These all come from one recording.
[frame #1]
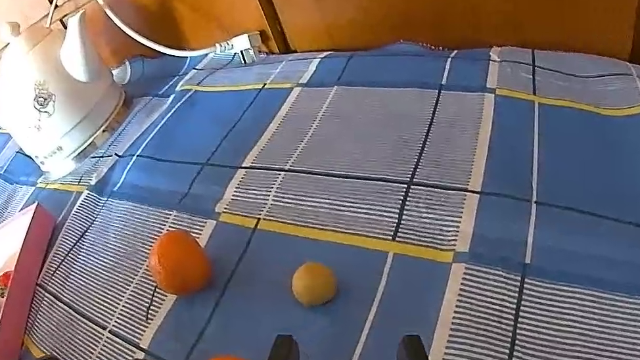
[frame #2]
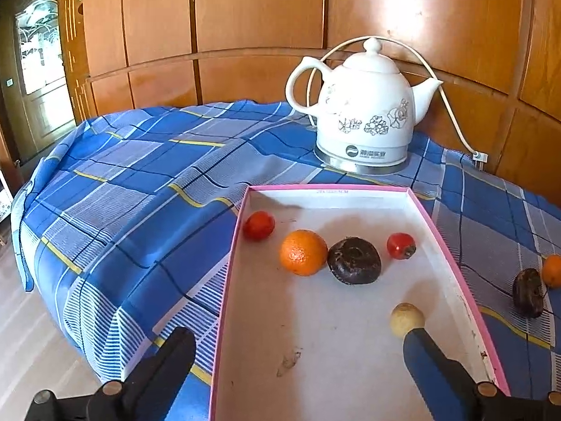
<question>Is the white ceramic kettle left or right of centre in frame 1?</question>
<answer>left</answer>
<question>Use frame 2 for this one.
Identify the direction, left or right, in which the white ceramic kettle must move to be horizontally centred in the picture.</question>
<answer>left</answer>
